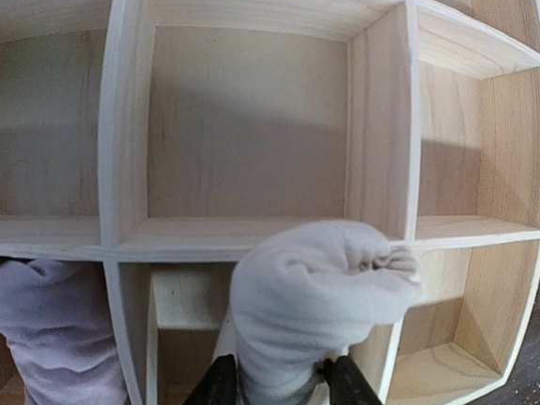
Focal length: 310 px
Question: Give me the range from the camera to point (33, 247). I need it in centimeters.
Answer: That's 7.0 centimeters.

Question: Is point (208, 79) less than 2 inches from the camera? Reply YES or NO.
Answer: NO.

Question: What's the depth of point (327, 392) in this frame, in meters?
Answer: Its depth is about 0.087 meters.

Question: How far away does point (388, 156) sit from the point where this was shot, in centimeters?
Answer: Estimated at 10.0 centimeters.

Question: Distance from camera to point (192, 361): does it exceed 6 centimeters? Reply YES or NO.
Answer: YES.

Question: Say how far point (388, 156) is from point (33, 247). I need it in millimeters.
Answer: Looks like 113 millimeters.

